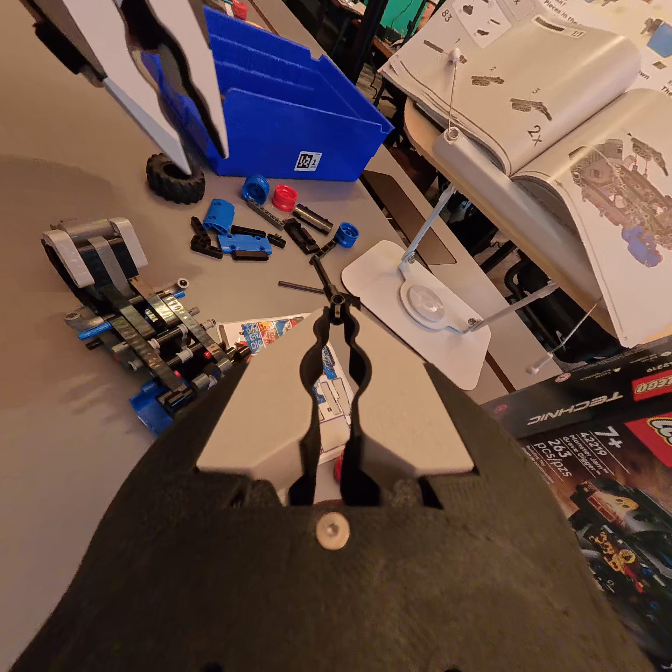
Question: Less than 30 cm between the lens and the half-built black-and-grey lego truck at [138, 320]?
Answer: Yes

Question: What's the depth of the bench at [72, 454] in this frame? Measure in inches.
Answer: 6.7 in

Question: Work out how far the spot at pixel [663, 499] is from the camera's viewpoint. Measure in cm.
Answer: 15.9 cm

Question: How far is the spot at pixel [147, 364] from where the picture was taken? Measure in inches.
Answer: 6.7 in

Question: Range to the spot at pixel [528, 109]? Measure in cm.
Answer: 23.5 cm

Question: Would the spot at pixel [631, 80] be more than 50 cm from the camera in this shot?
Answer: No

